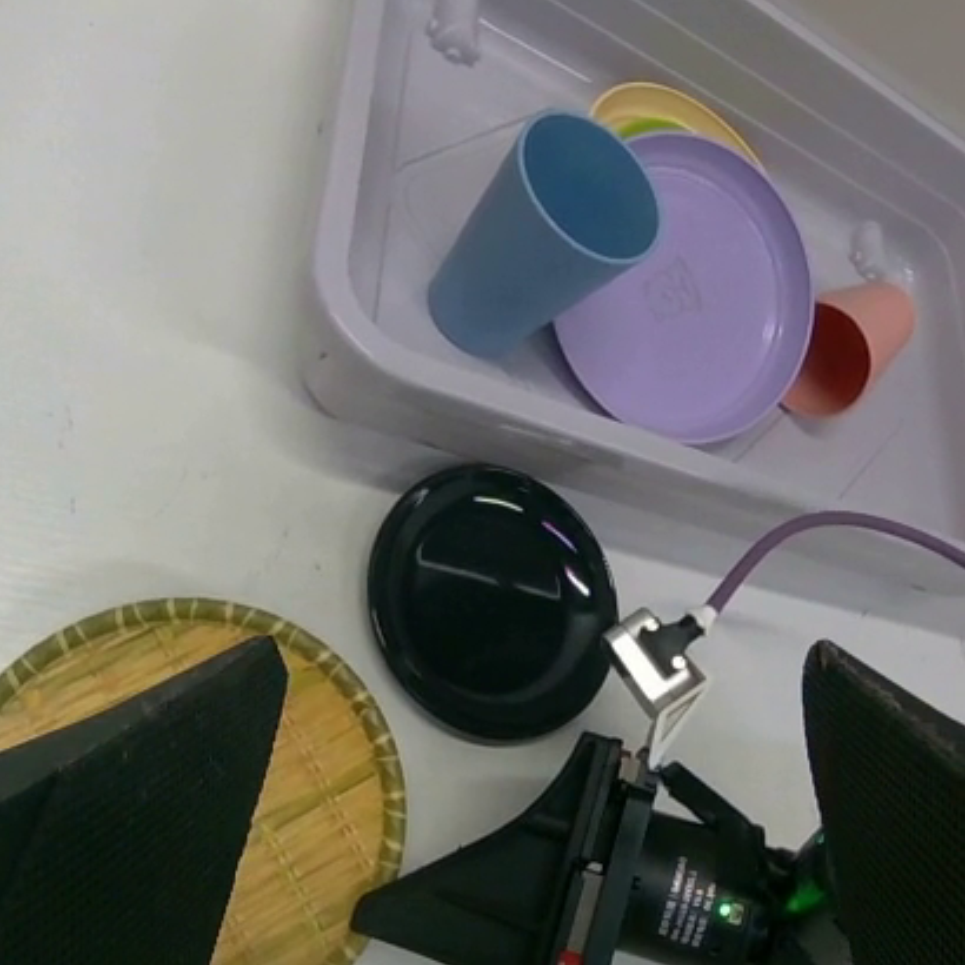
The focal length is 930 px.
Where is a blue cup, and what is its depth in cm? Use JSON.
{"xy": [566, 245], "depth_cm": 43.9}
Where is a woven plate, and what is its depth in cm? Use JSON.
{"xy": [330, 813], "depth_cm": 41.7}
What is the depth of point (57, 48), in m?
0.461
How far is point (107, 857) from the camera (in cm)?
9.3
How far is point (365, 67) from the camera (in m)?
0.424
